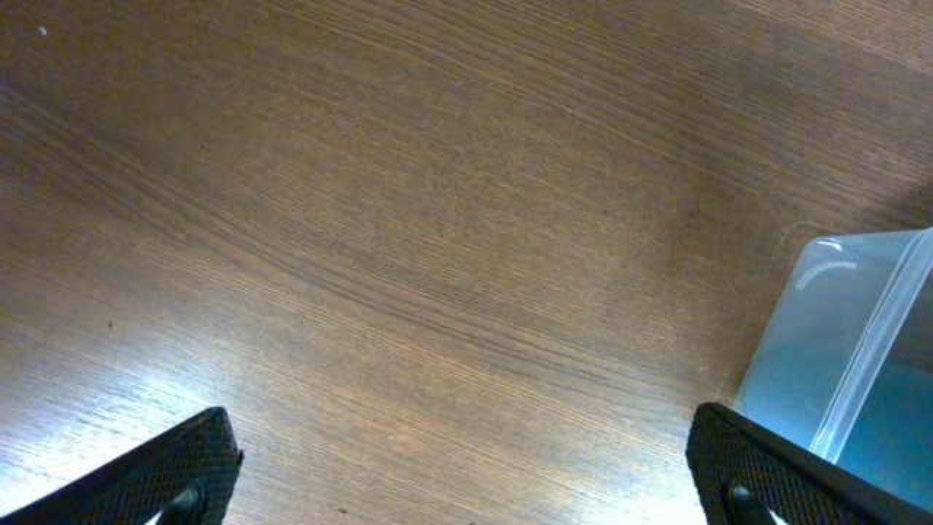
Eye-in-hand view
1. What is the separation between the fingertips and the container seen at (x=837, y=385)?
That's about 20.2 centimetres.
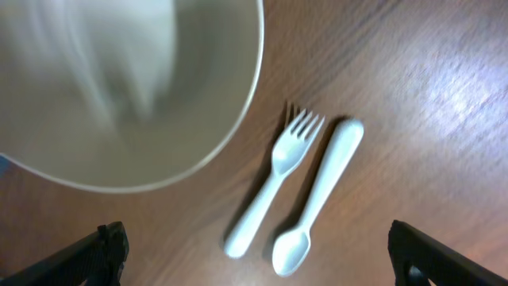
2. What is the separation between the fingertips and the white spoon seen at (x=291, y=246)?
That's about 16.2 centimetres.
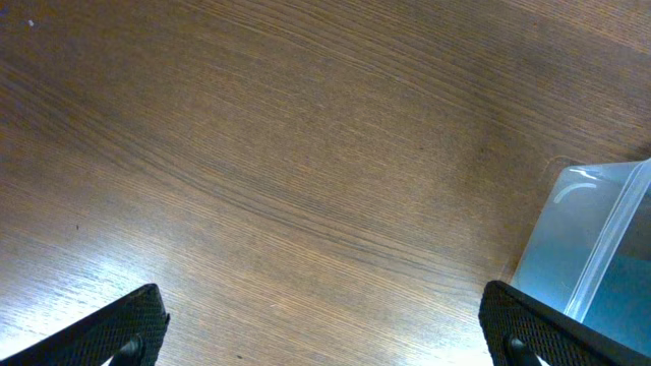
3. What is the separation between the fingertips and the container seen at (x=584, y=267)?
That's about 20.1 centimetres.
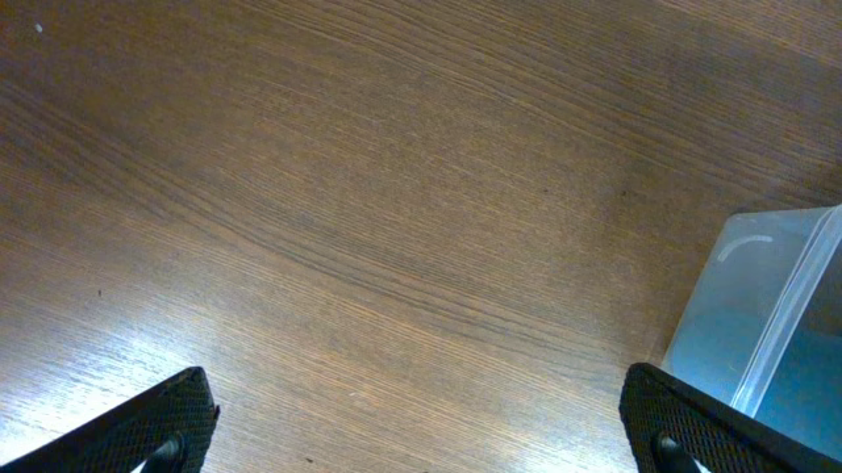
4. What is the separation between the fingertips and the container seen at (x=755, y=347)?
That's about 20.1 centimetres.
